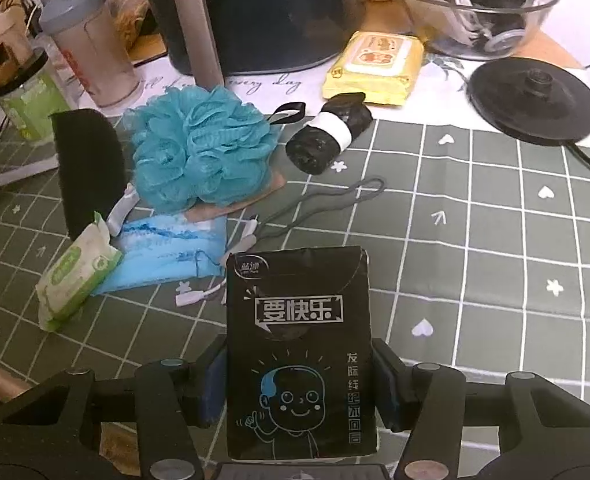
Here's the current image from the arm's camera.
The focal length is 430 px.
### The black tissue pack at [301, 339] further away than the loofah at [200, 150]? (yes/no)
no

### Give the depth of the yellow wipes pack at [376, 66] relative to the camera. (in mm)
Estimated at 423 millimetres.

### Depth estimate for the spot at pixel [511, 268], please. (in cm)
Close to 30.0 centimetres.

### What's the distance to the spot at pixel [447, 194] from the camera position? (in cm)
Estimated at 35.3 centimetres.

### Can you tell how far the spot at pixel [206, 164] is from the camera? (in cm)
32.0 centimetres or so.

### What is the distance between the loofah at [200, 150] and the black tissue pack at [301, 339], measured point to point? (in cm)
About 22.7 centimetres apart.

